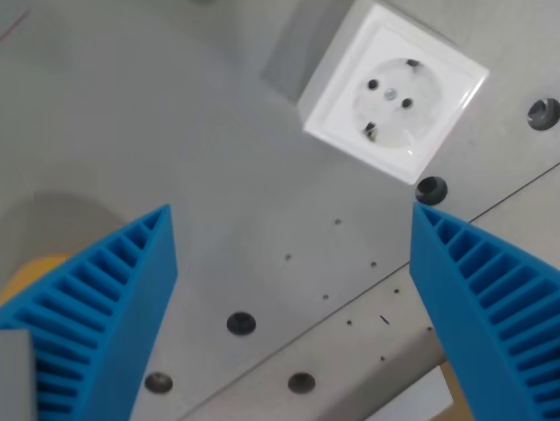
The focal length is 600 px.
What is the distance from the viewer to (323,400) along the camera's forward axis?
1.316 ft

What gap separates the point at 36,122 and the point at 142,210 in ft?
0.232

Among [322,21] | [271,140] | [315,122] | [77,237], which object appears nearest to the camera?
[315,122]

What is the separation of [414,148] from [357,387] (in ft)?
0.627

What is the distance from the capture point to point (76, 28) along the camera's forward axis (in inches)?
11.72

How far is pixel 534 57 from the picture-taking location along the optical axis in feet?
1.016

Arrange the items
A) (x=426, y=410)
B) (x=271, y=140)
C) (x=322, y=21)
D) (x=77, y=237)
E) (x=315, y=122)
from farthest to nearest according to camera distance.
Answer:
(x=426, y=410), (x=77, y=237), (x=271, y=140), (x=322, y=21), (x=315, y=122)

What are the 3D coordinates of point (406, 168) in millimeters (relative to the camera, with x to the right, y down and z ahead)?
(59, -20, 278)

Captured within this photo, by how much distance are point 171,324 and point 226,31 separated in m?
0.180

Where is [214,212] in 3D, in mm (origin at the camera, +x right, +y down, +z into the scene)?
(-37, 1, 341)

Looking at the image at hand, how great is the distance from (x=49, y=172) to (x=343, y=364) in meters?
0.214

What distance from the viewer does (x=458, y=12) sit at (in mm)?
299

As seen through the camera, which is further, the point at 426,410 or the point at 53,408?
the point at 426,410

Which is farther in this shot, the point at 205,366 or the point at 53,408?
the point at 205,366

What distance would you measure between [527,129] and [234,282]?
0.188 metres

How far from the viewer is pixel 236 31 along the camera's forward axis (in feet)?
0.984

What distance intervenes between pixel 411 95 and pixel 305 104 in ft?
0.166

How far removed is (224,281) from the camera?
361 millimetres

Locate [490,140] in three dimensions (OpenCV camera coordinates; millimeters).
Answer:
(115, -38, 328)

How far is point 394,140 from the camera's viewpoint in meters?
0.277

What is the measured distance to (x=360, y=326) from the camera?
1.236ft

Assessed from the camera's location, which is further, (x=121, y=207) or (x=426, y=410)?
(x=426, y=410)

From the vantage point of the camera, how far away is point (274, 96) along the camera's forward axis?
314mm
